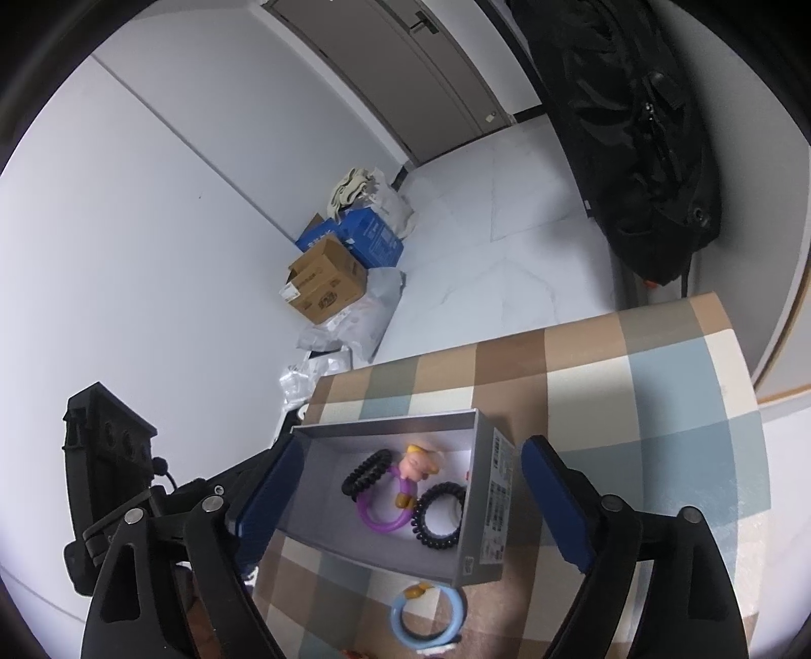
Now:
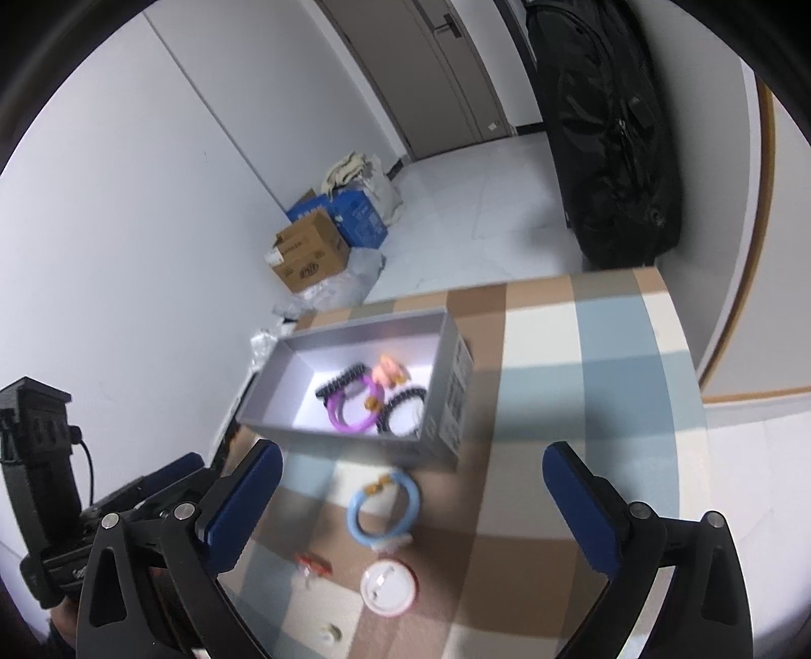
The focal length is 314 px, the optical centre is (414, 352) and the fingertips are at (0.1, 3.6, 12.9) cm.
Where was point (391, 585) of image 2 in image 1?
out of view
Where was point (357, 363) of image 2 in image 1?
[382, 450]
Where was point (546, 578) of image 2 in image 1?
out of view
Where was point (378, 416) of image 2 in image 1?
[412, 513]
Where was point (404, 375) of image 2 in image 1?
[436, 464]
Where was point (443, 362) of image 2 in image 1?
[479, 472]
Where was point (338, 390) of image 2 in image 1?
[366, 488]
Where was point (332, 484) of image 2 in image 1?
[372, 581]
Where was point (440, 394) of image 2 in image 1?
[479, 512]
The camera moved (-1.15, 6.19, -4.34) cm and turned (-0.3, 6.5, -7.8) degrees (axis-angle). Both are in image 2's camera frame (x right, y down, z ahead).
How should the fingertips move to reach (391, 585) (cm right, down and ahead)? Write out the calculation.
In image 1: out of view, so can't triangulate
Estimated depth ≈ 15.9 cm
Right of the camera ≈ -1.5 cm
Down from the camera ≈ 14.9 cm
Offset = (right, down, depth) − fingertips = (-1.5, 14.9, 15.9) − (0.1, 3.6, 12.9) = (-1.6, 11.3, 3.0) cm
Would the fingertips close on that exact spot? no
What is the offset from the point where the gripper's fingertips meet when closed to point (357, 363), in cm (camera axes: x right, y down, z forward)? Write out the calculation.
In image 1: (382, 450)
Lens distortion: small
With the camera's turn undone = (382, 450) rotated by (0.3, -6.5, 7.8) degrees = (332, 442)
Disparity in y = 442 − 363 = 79 px
Pixels from centre = 442 − 352 = 90 px
Depth = (focal length × move down − pixels from centre × move ahead) / disparity = (314 × 6.19 − 90 × (-4.34)) / 79 = (1943.66 − (-390.6)) / 79 = 2334.26 / 79 = 29.5 cm
Right of the camera = (x − centre x) × depth / focal length = (357 − 414) × 29.5 / 314 = -5.4 cm
Down from the camera = (y − centre y) × depth / focal length = (363 − 352) × 29.5 / 314 = 1.0 cm
Offset = (right, down, depth) − fingertips = (-5.4, 1.0, 29.5) − (0.1, 3.6, 12.9) = (-5.5, -2.6, 16.6) cm
Would the fingertips close on that exact spot? no
